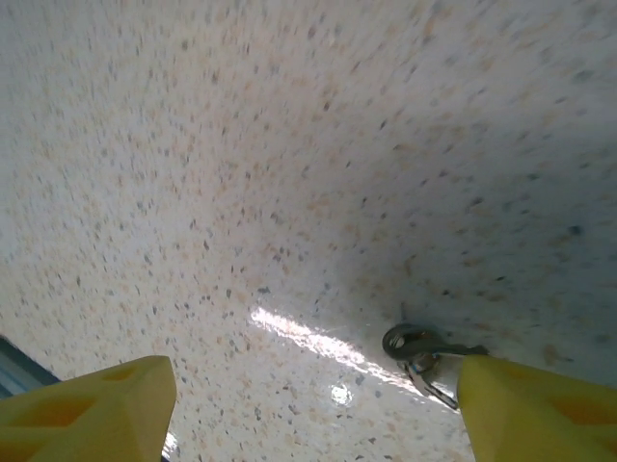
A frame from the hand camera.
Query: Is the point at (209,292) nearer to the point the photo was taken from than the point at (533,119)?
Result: No
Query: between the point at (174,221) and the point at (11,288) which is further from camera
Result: The point at (11,288)
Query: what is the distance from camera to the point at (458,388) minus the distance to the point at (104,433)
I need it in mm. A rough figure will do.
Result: Approx. 29 millimetres
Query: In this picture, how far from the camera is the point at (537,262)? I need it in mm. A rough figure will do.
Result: Approx. 103 millimetres
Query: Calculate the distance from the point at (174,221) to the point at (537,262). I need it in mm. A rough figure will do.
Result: Approx. 140 millimetres
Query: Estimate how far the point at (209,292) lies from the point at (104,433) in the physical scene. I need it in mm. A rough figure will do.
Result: Approx. 96 millimetres
